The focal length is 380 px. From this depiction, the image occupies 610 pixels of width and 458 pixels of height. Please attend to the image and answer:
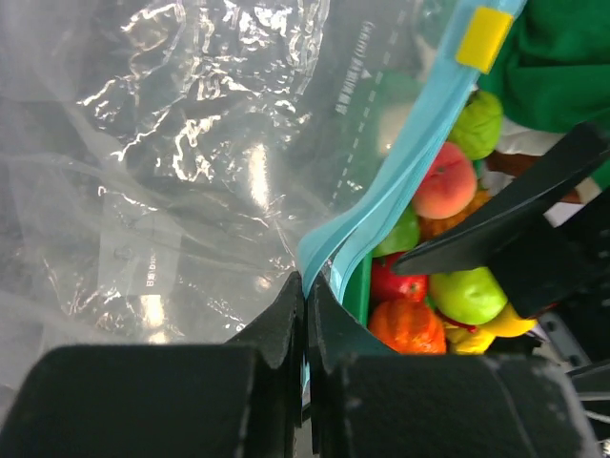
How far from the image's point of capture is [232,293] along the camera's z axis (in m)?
0.320

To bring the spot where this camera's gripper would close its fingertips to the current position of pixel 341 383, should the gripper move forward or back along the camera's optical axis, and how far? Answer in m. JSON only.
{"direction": "back", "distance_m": 0.115}

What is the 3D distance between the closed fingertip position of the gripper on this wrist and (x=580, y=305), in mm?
161

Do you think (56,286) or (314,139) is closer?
(56,286)

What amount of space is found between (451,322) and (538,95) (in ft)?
0.975

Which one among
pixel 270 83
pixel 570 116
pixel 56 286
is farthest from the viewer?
pixel 570 116

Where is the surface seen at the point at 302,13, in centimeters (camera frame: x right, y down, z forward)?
(-0.6, -17.5, 30.0)

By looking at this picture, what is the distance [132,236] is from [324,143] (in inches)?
6.99

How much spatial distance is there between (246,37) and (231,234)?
15.4cm

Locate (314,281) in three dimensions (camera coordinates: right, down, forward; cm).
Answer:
(0.1, 1.8, 13.0)

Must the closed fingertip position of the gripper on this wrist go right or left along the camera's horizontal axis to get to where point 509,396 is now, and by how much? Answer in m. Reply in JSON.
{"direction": "right", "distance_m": 0.018}

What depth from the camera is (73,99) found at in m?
0.238

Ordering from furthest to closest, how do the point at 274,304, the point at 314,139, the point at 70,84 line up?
the point at 314,139 → the point at 70,84 → the point at 274,304

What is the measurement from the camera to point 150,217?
0.907 feet

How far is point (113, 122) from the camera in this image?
0.251 meters

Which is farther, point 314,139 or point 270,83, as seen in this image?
point 314,139

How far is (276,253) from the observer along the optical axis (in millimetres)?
329

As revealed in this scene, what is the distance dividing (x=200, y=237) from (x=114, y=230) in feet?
0.204

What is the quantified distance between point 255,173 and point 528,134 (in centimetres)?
40.1

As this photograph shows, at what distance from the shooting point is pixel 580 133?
18.3cm

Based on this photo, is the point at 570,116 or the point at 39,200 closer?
the point at 39,200

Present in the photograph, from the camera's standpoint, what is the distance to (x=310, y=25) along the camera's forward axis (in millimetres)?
306

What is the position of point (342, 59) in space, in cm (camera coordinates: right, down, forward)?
(2.8, -14.8, 32.3)

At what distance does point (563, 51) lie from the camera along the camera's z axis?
1.426 ft

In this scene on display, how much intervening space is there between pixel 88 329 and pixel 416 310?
282mm

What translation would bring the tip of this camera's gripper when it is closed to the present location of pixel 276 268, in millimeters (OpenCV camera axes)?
(-28, 15, 181)

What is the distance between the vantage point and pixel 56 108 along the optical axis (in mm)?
234
